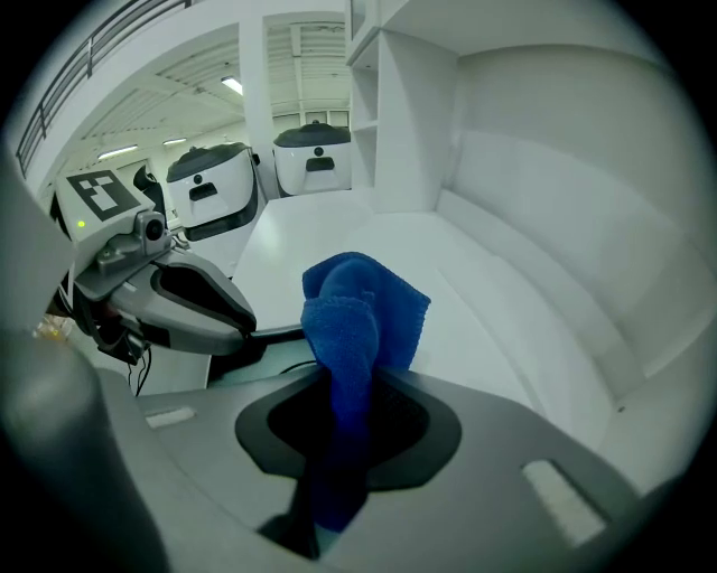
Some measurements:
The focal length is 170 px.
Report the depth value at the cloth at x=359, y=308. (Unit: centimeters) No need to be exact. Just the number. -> 10
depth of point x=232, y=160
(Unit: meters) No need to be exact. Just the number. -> 0.69
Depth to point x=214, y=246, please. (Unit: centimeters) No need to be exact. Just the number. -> 88
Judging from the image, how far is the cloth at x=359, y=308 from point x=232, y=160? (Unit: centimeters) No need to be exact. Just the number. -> 112
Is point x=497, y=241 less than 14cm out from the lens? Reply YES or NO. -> NO
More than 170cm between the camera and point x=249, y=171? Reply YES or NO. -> NO
